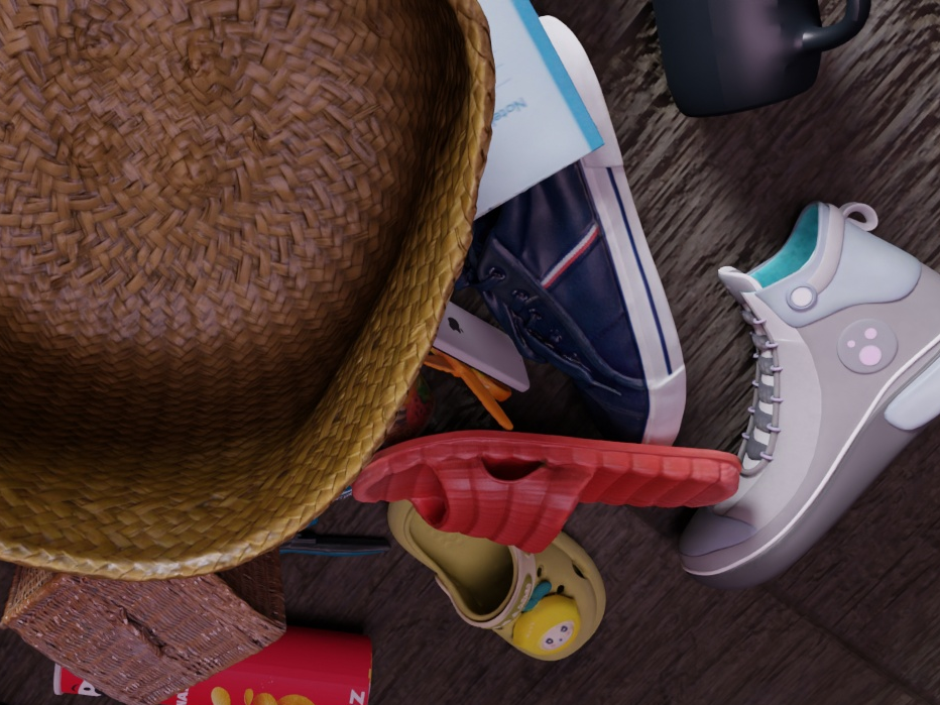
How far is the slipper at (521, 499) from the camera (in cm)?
58.5
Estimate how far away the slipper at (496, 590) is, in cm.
65.7
